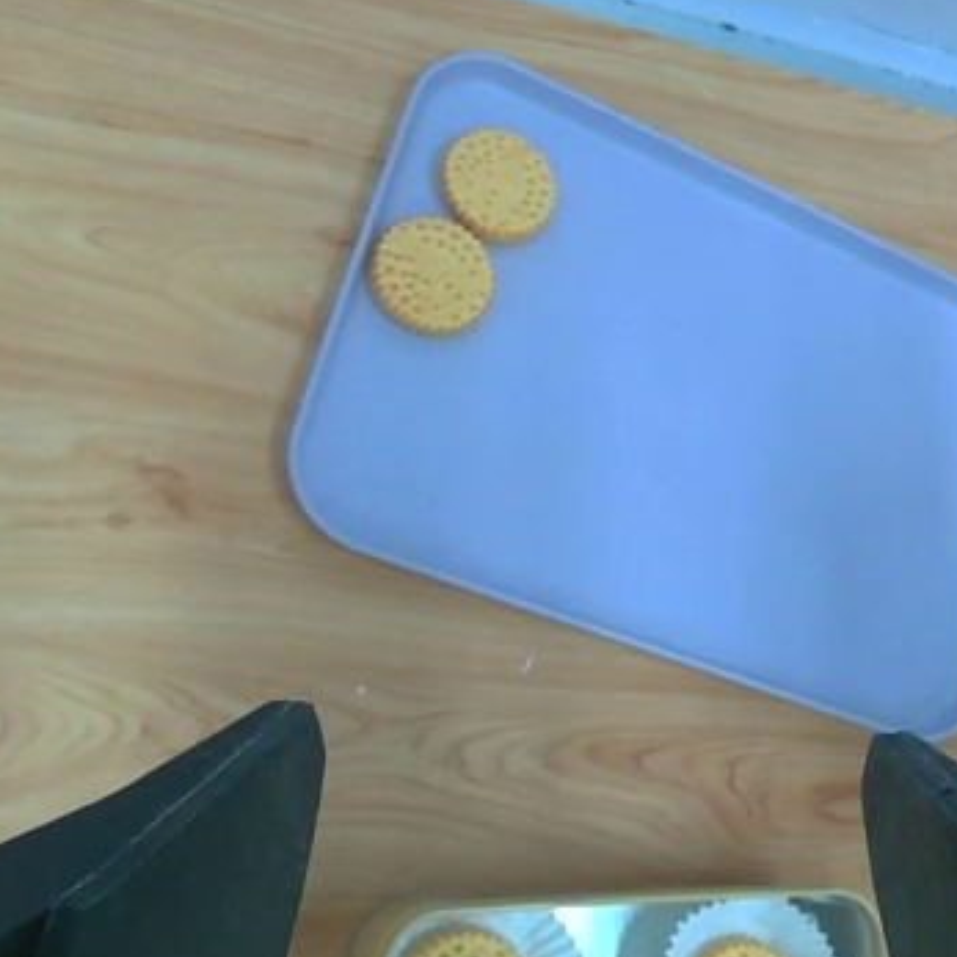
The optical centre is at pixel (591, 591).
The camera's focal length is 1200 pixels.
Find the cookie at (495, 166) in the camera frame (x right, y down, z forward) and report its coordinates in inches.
(-1.6, -6.8, 19.1)
